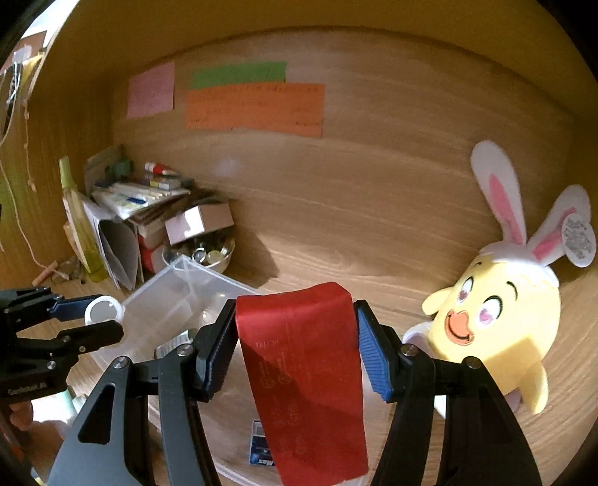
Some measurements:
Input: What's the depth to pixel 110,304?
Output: 13.8 cm.
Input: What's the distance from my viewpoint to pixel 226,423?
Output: 16.7 cm.
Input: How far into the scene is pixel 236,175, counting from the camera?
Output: 29.7 cm.
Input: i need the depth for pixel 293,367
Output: 9.4 cm.
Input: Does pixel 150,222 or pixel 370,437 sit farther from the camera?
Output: Pixel 150,222.
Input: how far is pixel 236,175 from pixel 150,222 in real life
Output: 13.8 cm.
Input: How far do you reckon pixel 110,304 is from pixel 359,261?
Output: 28.2 cm.
